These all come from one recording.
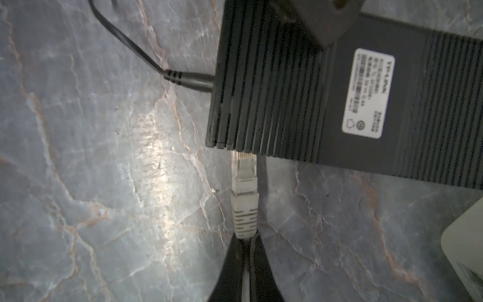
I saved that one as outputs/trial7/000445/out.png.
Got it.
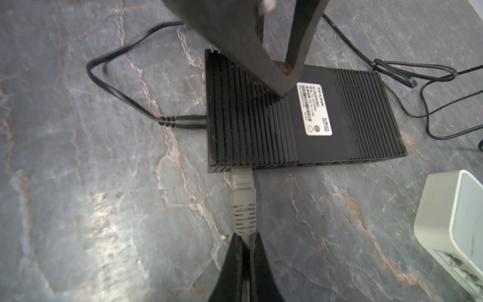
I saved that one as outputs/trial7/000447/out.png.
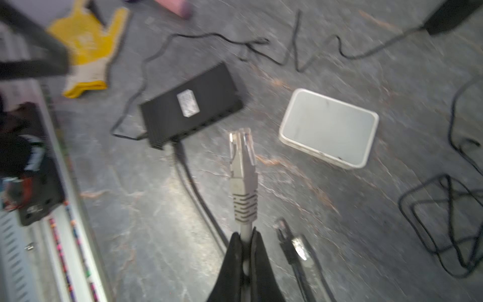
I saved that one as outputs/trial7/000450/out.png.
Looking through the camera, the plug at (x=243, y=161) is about 81 millimetres away.
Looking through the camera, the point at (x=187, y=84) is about 249 millimetres away.
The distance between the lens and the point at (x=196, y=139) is 255 millimetres.
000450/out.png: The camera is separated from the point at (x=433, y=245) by 189 millimetres.
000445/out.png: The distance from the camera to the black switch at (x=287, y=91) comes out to 77 millimetres.
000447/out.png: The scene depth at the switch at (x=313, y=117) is 110 millimetres.
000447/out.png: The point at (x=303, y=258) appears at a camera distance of 109 millimetres.
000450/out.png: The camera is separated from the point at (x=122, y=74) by 302 millimetres.
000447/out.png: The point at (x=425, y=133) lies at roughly 178 millimetres from the camera.
